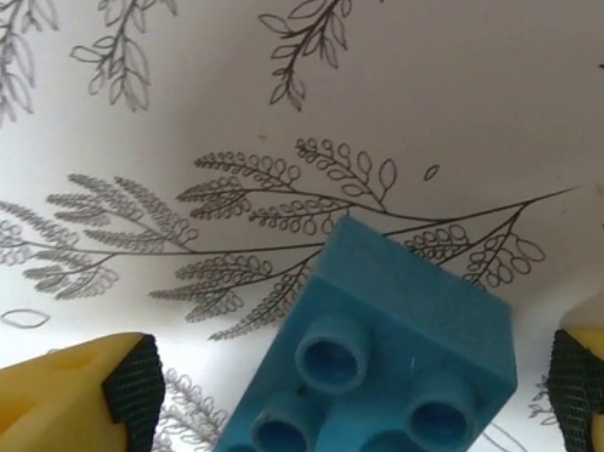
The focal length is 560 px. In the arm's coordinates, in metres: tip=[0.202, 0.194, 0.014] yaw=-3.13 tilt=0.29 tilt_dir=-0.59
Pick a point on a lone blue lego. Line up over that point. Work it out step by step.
Lone blue lego: pixel (381, 372)
Where the gripper would land: (356, 355)
Offset right in the image ≈ 0.006 m
Offset up in the image ≈ 0.008 m (measured parallel to the ground, though from here the point appears below the landing spot)
Image right, in the arm's axes = (cos(yaw), sin(yaw)) = (cos(-3.13), sin(-3.13)) = (-1.000, -0.012)
Image up, in the arm's axes = (-sin(yaw), cos(yaw)) = (0.012, -1.000)
Move = offset right × image right + offset up × image up = 0.006 × (-1.000, -0.012) + 0.008 × (0.012, -1.000) = (-0.006, -0.008) m
Target = tip + move = (0.202, 0.194) + (-0.006, -0.008) = (0.196, 0.186) m
Distance to move = √((-0.006)² + (-0.008)²) = 0.010 m
Already lined up (within 0.02 m)? 0.010 < 0.02, so yes
